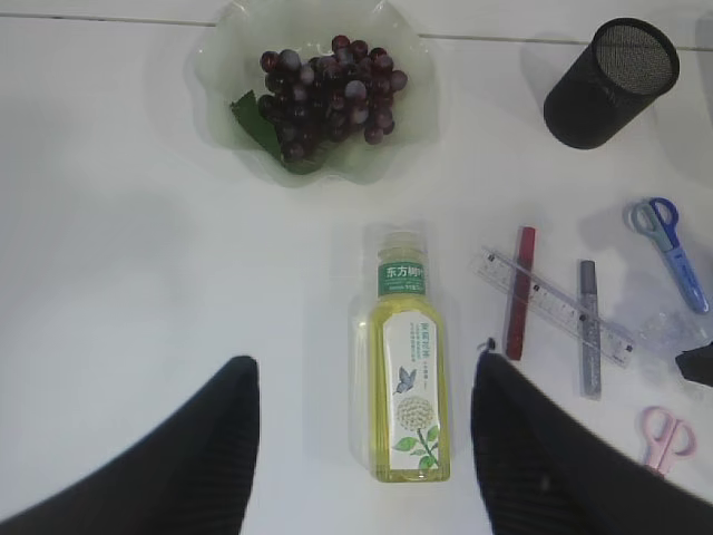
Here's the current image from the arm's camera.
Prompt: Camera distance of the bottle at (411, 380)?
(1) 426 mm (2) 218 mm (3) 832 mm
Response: 1

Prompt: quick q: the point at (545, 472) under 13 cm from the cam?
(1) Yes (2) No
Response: 1

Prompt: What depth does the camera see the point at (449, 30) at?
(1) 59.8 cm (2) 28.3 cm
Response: 1

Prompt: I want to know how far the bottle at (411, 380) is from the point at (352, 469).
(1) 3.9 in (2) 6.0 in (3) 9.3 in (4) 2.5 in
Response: 1

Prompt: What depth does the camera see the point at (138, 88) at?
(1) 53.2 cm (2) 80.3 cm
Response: 1

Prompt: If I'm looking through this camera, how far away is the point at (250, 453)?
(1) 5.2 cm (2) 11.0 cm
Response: 2

